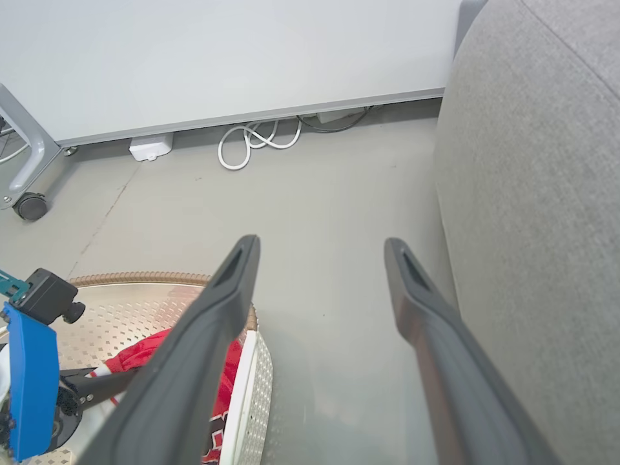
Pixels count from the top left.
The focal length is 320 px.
Would you say the wheeled table leg seen at (33, 206) sits under 1000 mm away from the camera?
yep
Find the distance between the basket seen at (139, 277) and the camera. Give it in mm. Use a full sentence.
From where the picture was taken, the basket seen at (139, 277) is about 360 mm away.
How far is it from the seat seen at (592, 225) over to the wheeled table leg seen at (33, 206)? Give it in mm. Use a full sentence.
As the crow flies, the seat seen at (592, 225) to the wheeled table leg seen at (33, 206) is 945 mm.
Depth check: which is nearer the camera, the small white box seen at (150, 146) or the seat seen at (592, 225)? Use a full sentence.
Between the small white box seen at (150, 146) and the seat seen at (592, 225), the one more in the foreground is the seat.
Depth estimate for the surface at (441, 347), please. Give it in mm. Use a full sentence.
Looking through the camera, the surface at (441, 347) is about 65 mm away.
Work out whether the surface at (247, 143) or the surface at (287, 289) is the more distant one. Use a full sentence.
Comparing how far the surface at (247, 143) and the surface at (287, 289) are from the camera, the farther is the surface at (247, 143).
